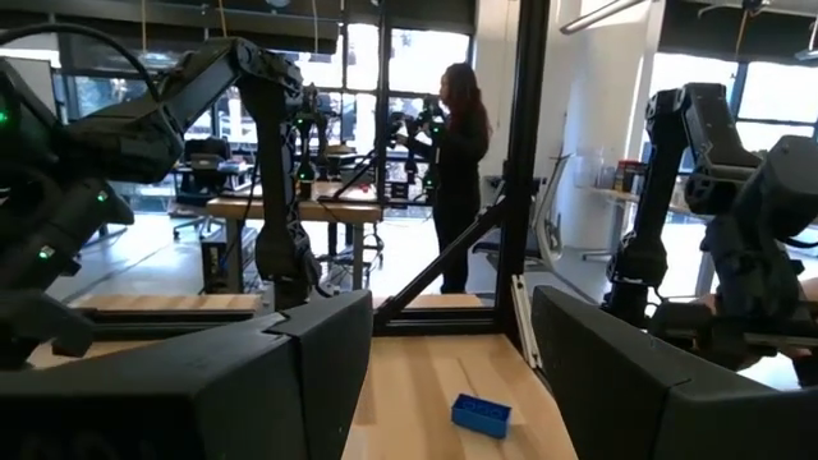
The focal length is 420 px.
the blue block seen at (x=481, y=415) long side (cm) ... 7
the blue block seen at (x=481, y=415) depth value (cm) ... 48
